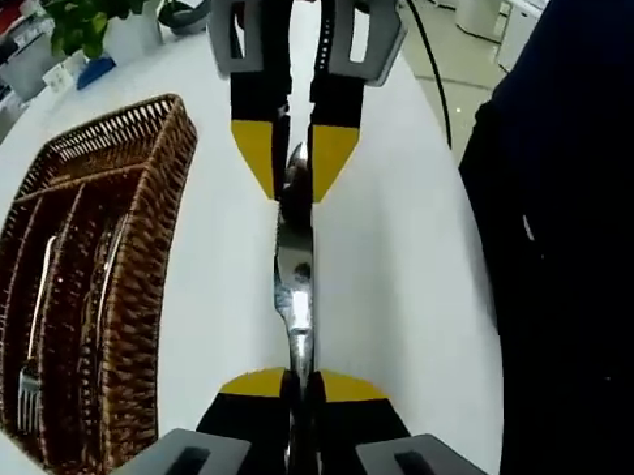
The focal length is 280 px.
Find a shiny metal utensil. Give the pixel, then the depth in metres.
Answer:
(294,289), 0.124 metres

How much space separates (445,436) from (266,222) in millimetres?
203

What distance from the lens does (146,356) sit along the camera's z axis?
0.146 metres

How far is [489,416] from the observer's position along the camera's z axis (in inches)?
5.26

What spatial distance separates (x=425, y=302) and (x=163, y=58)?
0.576 meters

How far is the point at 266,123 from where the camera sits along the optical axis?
11.7 centimetres

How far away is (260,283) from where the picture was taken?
0.184 meters

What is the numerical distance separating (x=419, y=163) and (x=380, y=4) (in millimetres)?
170

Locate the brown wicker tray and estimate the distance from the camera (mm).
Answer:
(153, 289), 169 mm

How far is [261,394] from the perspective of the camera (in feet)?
0.251

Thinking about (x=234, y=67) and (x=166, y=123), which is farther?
(x=166, y=123)

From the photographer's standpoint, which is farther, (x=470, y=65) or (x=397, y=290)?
(x=470, y=65)

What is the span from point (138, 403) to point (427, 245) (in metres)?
0.230

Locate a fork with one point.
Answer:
(31, 347)

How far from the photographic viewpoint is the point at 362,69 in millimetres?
100

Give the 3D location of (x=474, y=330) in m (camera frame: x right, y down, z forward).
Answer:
(0.112, 0.066, 0.164)

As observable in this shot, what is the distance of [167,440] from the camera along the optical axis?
0.152 feet

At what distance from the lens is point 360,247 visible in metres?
0.195

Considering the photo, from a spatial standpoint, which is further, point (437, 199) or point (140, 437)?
point (437, 199)

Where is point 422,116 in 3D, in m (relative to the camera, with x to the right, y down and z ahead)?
(0.116, -0.131, 0.265)
